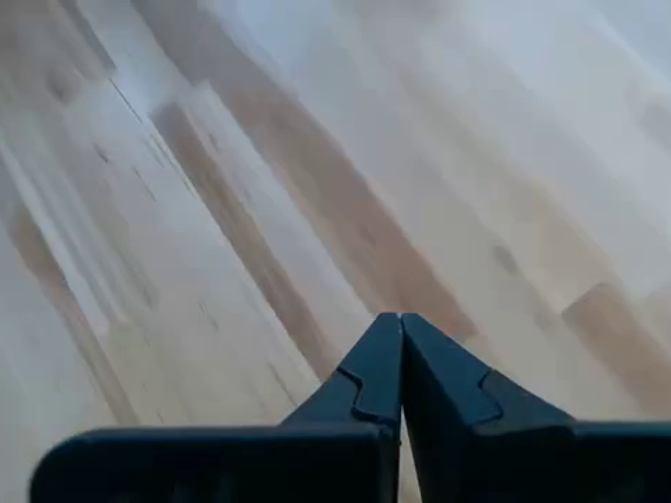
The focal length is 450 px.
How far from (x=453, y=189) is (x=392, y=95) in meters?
0.07

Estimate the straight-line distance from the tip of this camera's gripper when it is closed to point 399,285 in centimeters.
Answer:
13.8

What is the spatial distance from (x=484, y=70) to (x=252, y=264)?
188 millimetres

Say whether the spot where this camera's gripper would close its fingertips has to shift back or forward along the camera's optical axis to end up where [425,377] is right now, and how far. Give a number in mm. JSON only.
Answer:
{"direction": "back", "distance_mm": 31}

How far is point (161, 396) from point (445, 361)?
19.9cm

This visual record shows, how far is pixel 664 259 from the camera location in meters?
0.24

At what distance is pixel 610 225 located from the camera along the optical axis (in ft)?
0.82

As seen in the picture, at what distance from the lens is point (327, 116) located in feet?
0.90

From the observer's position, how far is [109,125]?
28.0 centimetres

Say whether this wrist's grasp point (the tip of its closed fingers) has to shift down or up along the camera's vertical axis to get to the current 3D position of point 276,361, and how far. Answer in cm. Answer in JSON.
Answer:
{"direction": "down", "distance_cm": 3.8}

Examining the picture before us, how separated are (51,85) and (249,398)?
23.0 centimetres

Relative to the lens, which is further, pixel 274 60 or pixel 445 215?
pixel 274 60

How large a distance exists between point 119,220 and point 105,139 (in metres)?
0.05

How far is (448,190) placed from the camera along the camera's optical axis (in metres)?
0.26

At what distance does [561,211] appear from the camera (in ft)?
0.83

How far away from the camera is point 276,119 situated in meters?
0.28

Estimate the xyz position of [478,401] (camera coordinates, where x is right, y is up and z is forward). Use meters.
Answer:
(0.020, -0.021, 0.063)

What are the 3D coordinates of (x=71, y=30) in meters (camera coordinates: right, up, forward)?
(-0.171, 0.144, 0.301)

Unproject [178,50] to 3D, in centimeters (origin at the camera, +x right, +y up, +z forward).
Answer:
(-10.0, 12.8, 29.3)

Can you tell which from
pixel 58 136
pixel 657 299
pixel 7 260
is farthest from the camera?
pixel 58 136

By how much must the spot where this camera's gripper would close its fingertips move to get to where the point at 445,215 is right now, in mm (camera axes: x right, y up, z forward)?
(46, 39, 147)

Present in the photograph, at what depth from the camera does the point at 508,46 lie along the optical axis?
0.934 ft

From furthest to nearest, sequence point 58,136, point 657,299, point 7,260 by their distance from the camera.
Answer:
point 58,136 > point 7,260 > point 657,299

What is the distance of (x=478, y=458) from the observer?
0.182 feet

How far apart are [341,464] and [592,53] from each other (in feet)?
1.08

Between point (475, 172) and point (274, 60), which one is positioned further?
point (274, 60)
